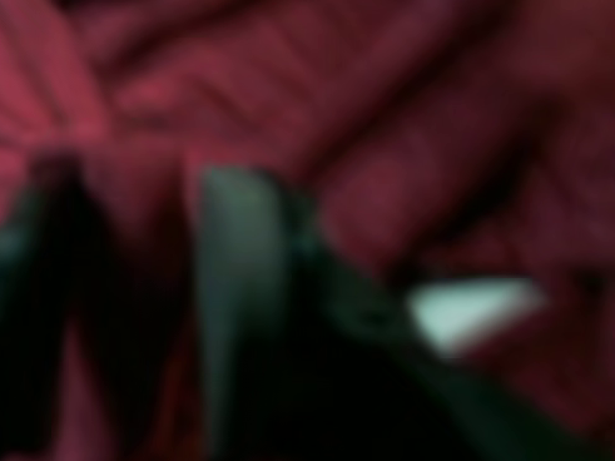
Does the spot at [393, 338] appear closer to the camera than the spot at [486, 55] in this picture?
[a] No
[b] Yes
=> [b] Yes
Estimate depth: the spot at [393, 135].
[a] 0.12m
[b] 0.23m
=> [b] 0.23m
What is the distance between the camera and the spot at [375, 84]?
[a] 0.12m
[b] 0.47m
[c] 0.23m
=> [c] 0.23m
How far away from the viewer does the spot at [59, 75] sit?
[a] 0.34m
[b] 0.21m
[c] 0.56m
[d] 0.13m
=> [b] 0.21m
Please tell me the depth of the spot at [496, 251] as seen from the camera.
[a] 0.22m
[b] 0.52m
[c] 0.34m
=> [a] 0.22m
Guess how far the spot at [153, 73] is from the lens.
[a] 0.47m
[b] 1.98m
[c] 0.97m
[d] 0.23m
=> [d] 0.23m
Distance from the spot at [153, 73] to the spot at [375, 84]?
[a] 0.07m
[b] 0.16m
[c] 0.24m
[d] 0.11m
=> [a] 0.07m
